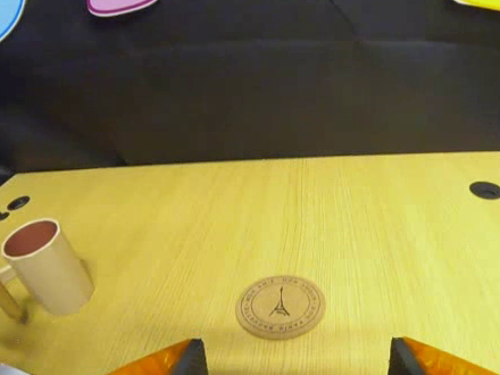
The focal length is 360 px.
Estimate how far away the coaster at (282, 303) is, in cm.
36.0
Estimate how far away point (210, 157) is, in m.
0.624
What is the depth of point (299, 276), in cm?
38.7
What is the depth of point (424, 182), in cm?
52.7
